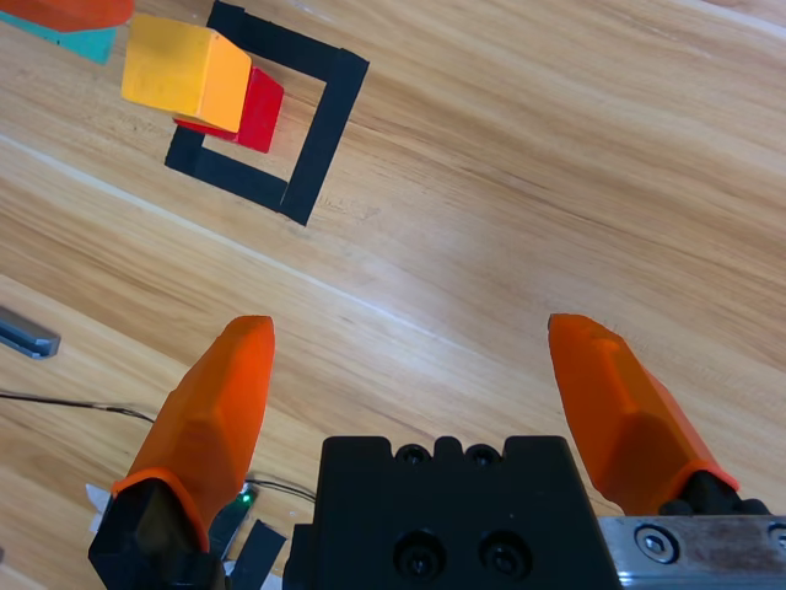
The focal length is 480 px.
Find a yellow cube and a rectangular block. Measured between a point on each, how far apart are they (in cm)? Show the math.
Yellow cube: at (184, 70), depth ≈ 21.2 cm
Rectangular block: at (265, 92), depth ≈ 26.6 cm
Gap across the image ≈ 2.6 cm
Depth gap = 26.6 - 21.2 = 5.4 cm
Straight-line distance = √(gap across the image² + depth gap²) = √(2.6² + 5.4²) = 6.0 cm
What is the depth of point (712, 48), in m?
0.247
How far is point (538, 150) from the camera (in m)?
0.268
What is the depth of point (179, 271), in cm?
31.5
